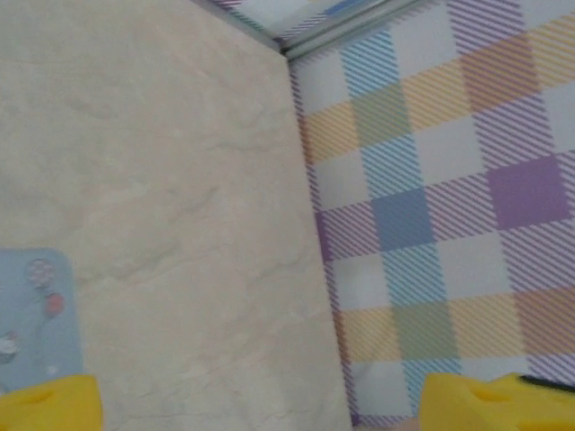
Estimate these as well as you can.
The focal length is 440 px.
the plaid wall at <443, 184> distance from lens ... 68.6cm
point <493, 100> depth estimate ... 65.5cm
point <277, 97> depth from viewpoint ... 70.4cm
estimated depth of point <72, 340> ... 25.0cm
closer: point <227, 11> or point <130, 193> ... point <130, 193>
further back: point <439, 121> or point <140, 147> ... point <439, 121>
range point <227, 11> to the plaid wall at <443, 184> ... 41.5cm
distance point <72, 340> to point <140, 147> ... 23.1cm
